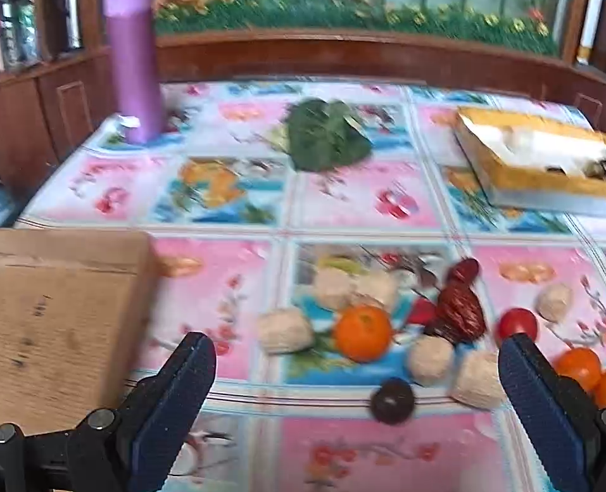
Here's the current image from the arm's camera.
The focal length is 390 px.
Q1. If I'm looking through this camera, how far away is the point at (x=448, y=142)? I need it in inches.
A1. It's about 18.2 inches away.

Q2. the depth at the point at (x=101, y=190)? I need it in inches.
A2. Roughly 15.3 inches from the viewpoint.

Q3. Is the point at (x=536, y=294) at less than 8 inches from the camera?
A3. No.

